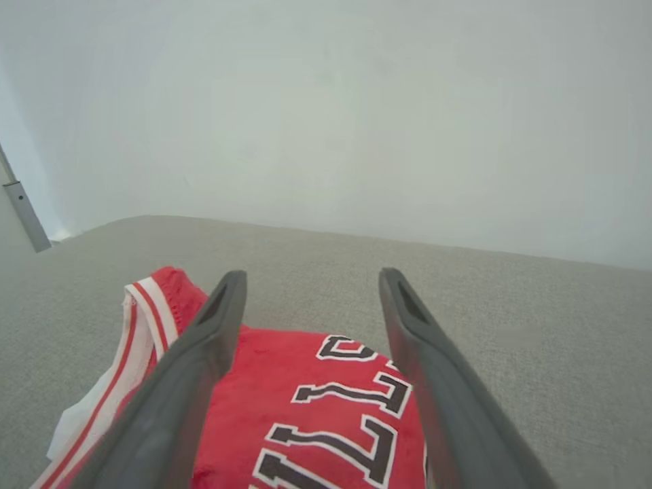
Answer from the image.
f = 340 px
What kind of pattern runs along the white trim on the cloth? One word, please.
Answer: Stripes
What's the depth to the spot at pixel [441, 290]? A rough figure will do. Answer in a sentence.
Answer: From the lens, the spot at pixel [441, 290] is about 325 mm away.
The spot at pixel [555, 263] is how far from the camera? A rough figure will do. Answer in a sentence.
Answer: The distance from the camera to the spot at pixel [555, 263] is 379 mm.
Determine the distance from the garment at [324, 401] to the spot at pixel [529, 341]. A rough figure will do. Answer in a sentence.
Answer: Measured in 3D, the distance from the garment at [324, 401] to the spot at pixel [529, 341] is 177 mm.
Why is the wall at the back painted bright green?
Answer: It isn't green; it's whitish.
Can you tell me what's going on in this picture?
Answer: A gripper's two dark fingers are positioned over a red garment with large dark lettering, lying on a plain grey surface in front of a pale wall.
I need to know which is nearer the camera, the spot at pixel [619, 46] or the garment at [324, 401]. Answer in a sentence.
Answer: Measured from the camera, the closer of the spot at pixel [619, 46] and the garment at [324, 401] is the garment at [324, 401].
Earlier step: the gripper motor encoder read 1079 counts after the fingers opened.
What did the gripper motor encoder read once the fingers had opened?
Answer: It read 1079 counts.
